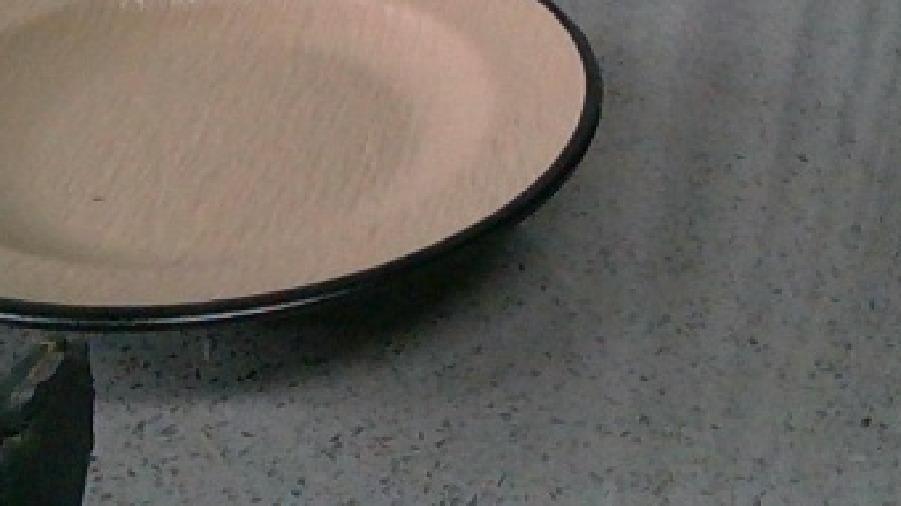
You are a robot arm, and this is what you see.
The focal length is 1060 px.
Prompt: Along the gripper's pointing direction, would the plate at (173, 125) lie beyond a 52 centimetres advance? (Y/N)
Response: N

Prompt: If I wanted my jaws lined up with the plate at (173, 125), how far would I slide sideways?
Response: left: 8.4 centimetres

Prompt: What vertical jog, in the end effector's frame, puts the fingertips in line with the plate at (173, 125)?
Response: down: 9.5 centimetres

